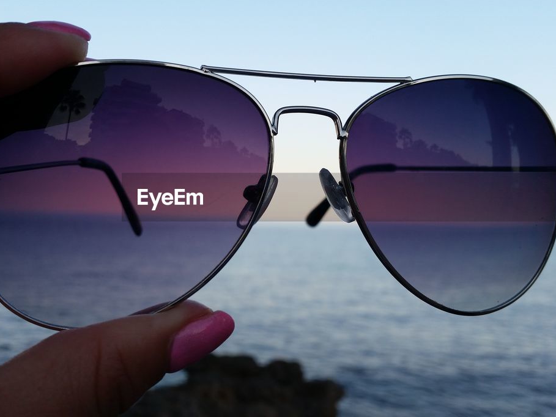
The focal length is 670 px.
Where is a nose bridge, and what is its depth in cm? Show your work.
Pixel: (311, 112)
Endpoints: (274, 113), (341, 121)
Apparent size = sqrt((341 - 274)^2 + (121 - 113)^2) = 67 px
Real size: about 1.6 cm
Distance from the camera = focal length * real size / apparent size = 670 * 1.6 / 67 = 16.0 cm
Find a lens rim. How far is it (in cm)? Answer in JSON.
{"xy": [194, 287], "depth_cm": 14.4}
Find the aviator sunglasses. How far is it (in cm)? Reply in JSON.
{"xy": [206, 177], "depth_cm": 14.4}
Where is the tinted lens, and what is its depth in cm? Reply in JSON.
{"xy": [79, 199], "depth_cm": 14.2}
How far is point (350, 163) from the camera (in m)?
0.158
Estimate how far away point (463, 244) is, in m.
0.168
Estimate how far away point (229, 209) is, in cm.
14.5
